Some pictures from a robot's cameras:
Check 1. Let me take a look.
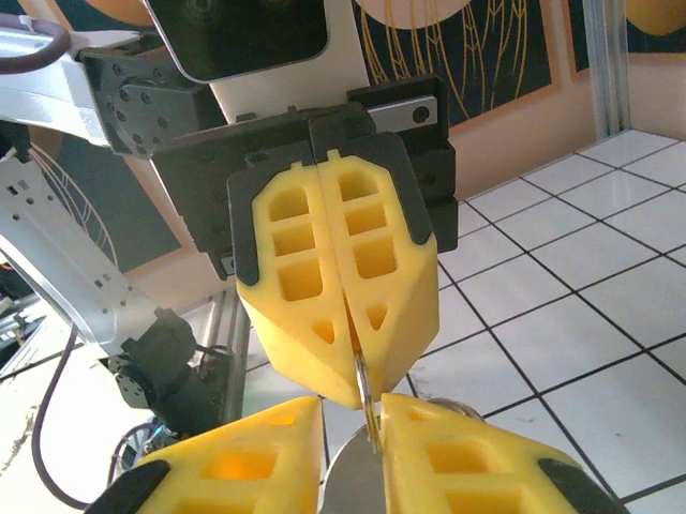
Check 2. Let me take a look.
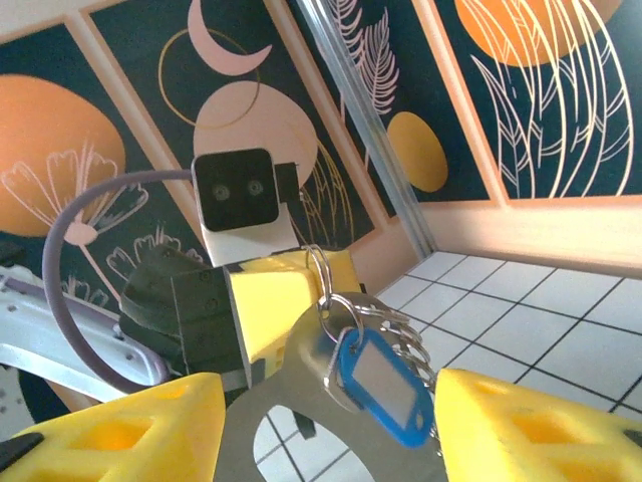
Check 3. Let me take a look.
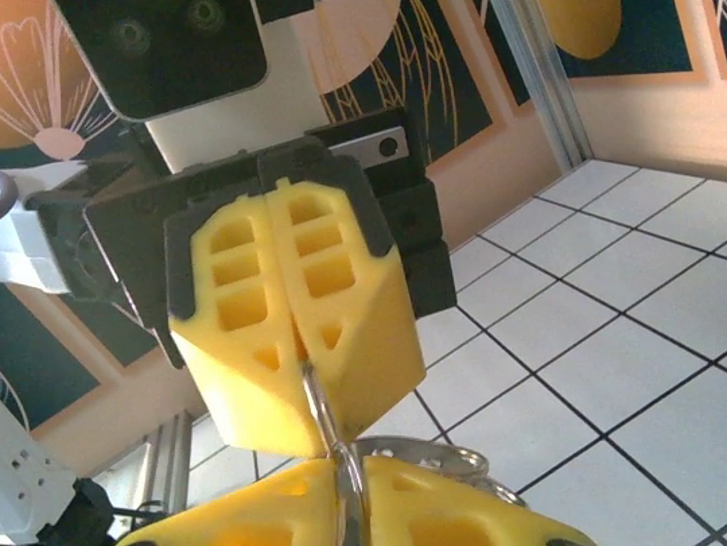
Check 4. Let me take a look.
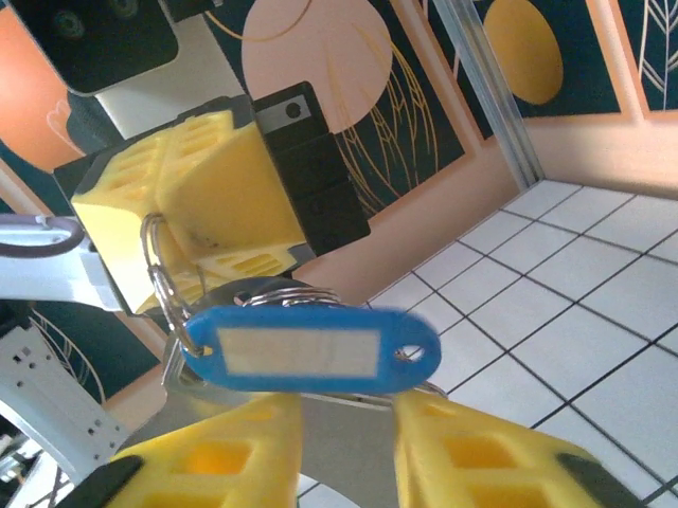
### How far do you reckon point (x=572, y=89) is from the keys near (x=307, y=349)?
The distance of point (x=572, y=89) from the keys near (x=307, y=349) is about 69.5 cm.

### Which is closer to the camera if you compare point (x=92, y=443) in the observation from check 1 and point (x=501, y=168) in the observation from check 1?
Between point (x=92, y=443) in the observation from check 1 and point (x=501, y=168) in the observation from check 1, the one more in the foreground is point (x=92, y=443) in the observation from check 1.

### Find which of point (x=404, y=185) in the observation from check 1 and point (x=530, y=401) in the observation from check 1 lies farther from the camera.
Ranking point (x=404, y=185) in the observation from check 1 and point (x=530, y=401) in the observation from check 1 by depth, the farther comes out as point (x=530, y=401) in the observation from check 1.

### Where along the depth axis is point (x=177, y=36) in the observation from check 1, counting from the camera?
The camera sees point (x=177, y=36) in the observation from check 1 at a depth of 11.1 cm.

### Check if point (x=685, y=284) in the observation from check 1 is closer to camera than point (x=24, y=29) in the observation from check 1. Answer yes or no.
No

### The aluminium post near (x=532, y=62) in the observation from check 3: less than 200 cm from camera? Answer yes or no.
Yes

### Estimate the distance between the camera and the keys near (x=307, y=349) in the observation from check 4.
The keys near (x=307, y=349) in the observation from check 4 sits 7.5 cm from the camera.

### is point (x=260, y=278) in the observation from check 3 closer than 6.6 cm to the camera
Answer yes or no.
No

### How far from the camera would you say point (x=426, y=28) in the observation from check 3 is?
From where the picture was taken, point (x=426, y=28) in the observation from check 3 is about 73.9 cm away.

